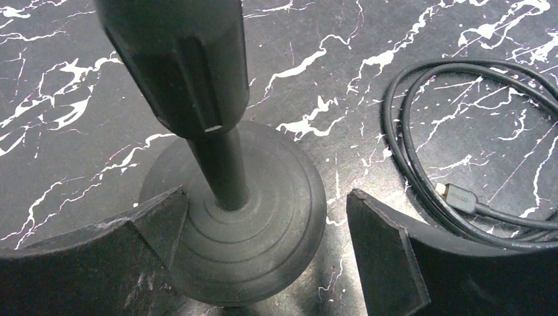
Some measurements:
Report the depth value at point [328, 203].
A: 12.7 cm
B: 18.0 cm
B
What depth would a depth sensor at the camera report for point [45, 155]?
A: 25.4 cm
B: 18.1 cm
B
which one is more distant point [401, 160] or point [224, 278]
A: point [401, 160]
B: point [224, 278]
A
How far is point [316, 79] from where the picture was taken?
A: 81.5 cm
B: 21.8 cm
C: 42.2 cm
B
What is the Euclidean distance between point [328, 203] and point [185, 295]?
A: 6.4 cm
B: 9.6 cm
B
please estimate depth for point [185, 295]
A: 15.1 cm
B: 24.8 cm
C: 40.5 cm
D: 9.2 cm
A
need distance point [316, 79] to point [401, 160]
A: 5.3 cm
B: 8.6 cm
B
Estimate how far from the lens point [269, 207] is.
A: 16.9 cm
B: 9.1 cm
A
